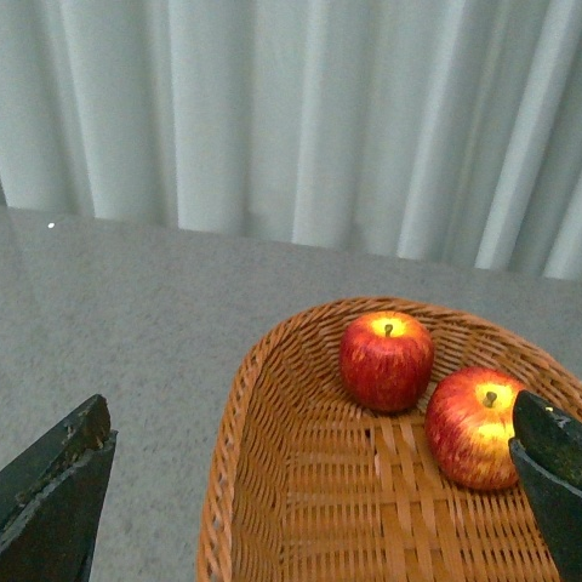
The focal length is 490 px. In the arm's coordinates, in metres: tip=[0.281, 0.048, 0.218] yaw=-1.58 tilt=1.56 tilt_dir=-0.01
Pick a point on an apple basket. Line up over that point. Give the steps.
Apple basket: at (326, 490)
Spot straight below the gripper: below the image
Offset right in the image ~ 0.043 m
Offset up in the image ~ 0.131 m
Image right, in the arm's axes = (cos(yaw), sin(yaw)) = (cos(-1.58), sin(-1.58)) = (-0.009, -1.000)
Image up, in the arm's axes = (-sin(yaw), cos(yaw)) = (1.000, -0.009)
Move = offset right * image right + offset up * image up = 0.043 * (-0.009, -1.000) + 0.131 * (1.000, -0.009) = (0.131, -0.044) m
New position = tip + move = (0.281, 0.048) + (0.131, -0.044) = (0.412, 0.004) m
Length of the move = sqrt(0.131**2 + (-0.044)**2) = 0.138 m
Lined up to begin with (within 0.02 m)? 0.138 >= 0.02, so no
